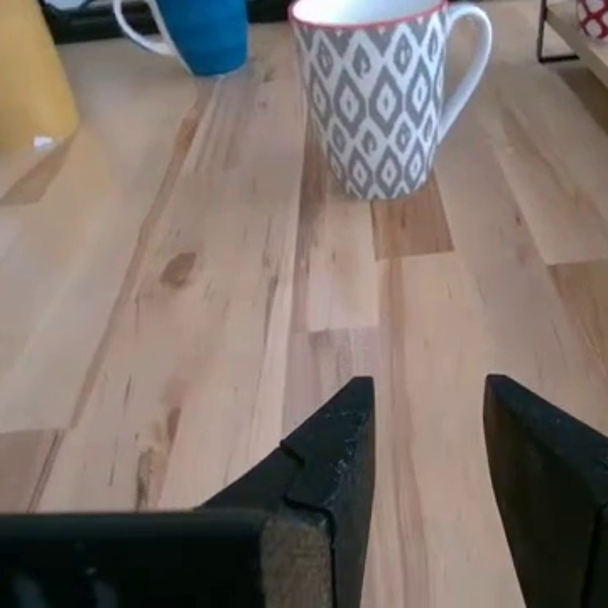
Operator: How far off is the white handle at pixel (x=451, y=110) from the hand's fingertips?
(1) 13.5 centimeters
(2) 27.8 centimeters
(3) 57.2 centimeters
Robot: (2)
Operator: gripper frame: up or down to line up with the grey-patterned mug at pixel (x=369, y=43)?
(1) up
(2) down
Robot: (1)
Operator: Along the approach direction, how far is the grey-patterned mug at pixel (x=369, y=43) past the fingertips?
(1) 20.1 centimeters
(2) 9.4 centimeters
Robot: (1)
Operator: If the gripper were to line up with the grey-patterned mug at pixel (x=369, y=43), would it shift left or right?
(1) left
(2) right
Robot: (1)
